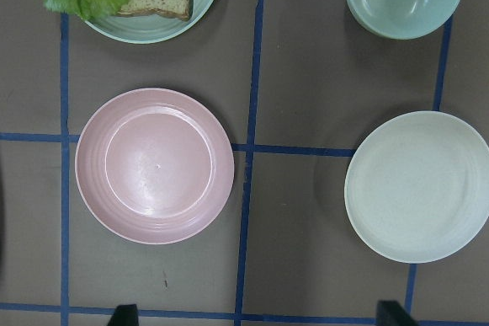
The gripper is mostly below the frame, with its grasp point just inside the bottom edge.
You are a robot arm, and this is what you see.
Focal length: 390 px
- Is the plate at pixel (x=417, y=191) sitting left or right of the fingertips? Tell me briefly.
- I'm going with right.
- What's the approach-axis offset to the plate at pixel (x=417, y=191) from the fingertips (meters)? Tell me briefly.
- 0.370 metres in the pointing direction.
